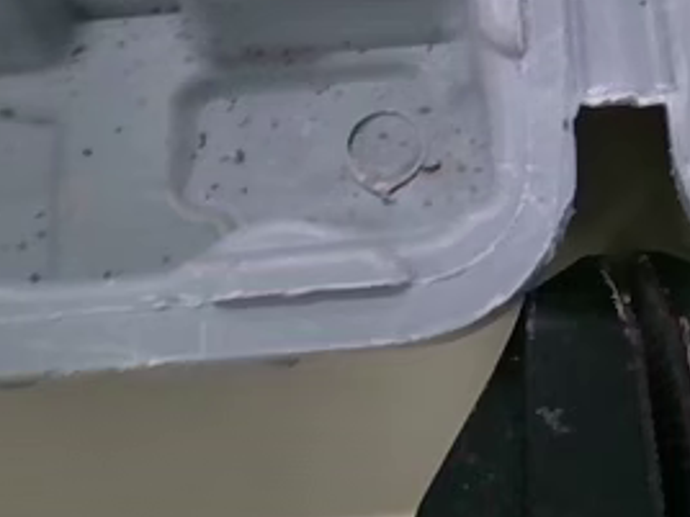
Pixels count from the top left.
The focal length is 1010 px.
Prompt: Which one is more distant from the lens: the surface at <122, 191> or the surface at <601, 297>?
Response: surface at <122, 191>

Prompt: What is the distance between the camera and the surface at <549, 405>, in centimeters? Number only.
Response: 7

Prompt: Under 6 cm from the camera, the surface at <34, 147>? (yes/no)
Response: no

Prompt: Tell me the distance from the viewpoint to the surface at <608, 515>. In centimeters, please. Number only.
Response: 6

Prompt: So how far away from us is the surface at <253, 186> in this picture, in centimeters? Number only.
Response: 11

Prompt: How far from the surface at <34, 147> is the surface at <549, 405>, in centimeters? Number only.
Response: 7

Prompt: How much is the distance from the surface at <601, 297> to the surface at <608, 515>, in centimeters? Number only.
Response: 3

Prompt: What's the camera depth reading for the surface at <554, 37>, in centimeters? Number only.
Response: 8

